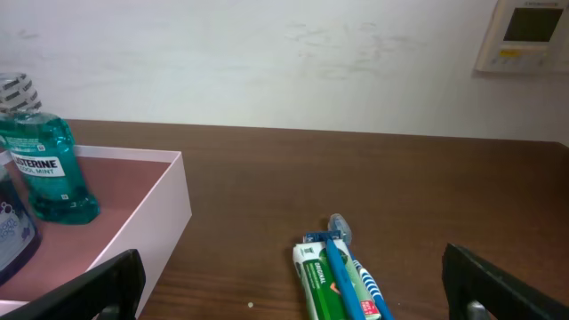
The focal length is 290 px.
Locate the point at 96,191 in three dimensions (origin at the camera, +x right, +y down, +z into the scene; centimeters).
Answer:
(-23.2, 4.1, 35.8)

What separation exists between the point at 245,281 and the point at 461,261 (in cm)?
24.5

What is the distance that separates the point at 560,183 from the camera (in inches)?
18.49

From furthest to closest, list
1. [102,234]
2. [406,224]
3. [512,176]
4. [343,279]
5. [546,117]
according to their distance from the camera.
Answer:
[546,117] → [512,176] → [406,224] → [102,234] → [343,279]

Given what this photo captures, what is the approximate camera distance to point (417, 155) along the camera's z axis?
540mm

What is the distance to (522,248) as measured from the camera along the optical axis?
1.112ft

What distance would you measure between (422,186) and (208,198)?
1.073 ft

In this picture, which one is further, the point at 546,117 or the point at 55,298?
the point at 546,117

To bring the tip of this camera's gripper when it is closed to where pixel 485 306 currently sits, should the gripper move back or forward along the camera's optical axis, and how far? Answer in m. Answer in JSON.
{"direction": "back", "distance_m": 0.025}

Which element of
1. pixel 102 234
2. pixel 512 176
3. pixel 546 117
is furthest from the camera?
pixel 546 117

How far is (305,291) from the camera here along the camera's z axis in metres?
0.261

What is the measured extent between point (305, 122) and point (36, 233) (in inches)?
18.60

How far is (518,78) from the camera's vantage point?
21.63 inches

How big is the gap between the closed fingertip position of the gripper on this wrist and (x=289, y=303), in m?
0.201

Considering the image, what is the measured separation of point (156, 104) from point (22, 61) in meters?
0.276

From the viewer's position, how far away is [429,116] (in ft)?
1.967

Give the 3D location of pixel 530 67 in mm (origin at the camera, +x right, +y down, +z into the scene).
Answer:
(459, -170, 528)

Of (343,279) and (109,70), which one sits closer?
(343,279)

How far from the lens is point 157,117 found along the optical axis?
0.633m

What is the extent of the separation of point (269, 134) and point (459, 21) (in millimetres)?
402

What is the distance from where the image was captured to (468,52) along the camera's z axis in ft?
1.742

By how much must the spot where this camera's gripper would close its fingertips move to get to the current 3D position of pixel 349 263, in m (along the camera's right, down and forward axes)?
(0.065, 0.064, 0.178)

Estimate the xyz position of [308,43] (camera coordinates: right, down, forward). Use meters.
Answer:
(0.051, -0.218, 0.541)

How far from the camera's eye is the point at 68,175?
31.8cm

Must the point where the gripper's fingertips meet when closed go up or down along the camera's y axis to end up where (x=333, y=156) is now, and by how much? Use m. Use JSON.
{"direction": "up", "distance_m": 0.039}

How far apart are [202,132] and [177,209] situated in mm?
308
